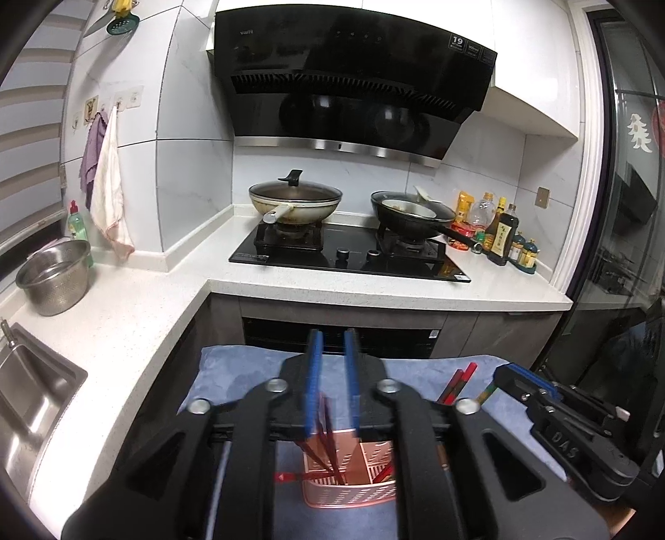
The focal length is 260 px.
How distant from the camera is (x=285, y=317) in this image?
2.227 ft

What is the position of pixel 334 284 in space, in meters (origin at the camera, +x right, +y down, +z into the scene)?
(0.004, 0.039, 0.665)

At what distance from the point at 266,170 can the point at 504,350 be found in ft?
4.112

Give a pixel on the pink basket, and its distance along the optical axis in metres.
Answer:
(349, 486), 0.166 metres

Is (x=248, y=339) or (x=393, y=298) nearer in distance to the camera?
(x=393, y=298)

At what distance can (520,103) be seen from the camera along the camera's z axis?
0.585 m

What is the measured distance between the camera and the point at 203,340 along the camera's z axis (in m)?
0.615

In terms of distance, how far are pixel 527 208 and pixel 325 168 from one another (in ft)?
3.450

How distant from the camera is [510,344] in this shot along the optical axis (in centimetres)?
78.7

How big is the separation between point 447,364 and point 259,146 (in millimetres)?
1074

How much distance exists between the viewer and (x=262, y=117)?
2.769 ft

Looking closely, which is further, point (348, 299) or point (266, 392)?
point (348, 299)

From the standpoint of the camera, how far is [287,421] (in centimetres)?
6.5

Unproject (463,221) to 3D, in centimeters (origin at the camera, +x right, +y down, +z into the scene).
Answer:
(63.4, -23.6, 111.7)

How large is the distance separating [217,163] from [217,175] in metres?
0.053

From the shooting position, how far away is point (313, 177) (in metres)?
1.077

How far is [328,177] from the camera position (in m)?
1.078
